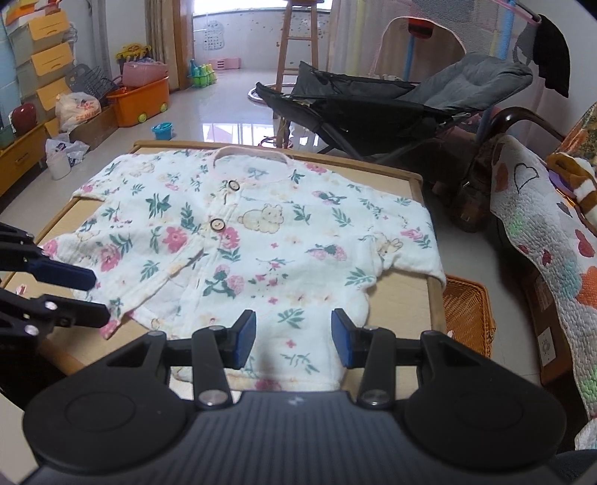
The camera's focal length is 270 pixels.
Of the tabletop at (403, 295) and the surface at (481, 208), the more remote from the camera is the surface at (481, 208).
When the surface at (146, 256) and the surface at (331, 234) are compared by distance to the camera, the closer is the surface at (146, 256).
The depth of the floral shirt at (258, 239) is 0.26 metres.
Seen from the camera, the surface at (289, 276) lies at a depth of 0.23 metres.
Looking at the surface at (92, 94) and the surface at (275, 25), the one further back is the surface at (275, 25).
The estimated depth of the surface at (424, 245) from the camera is 0.26 metres.
